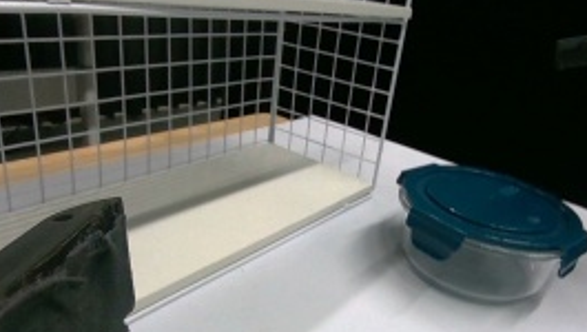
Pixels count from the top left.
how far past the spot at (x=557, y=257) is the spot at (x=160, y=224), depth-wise Something like 6.6cm.
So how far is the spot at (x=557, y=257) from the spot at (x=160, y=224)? My estimate is 30.7cm.
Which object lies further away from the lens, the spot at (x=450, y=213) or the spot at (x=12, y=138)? The more distant is the spot at (x=12, y=138).
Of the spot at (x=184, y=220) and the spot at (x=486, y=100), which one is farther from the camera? It would be the spot at (x=486, y=100).
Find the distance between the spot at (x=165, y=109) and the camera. 60.5cm from the camera.
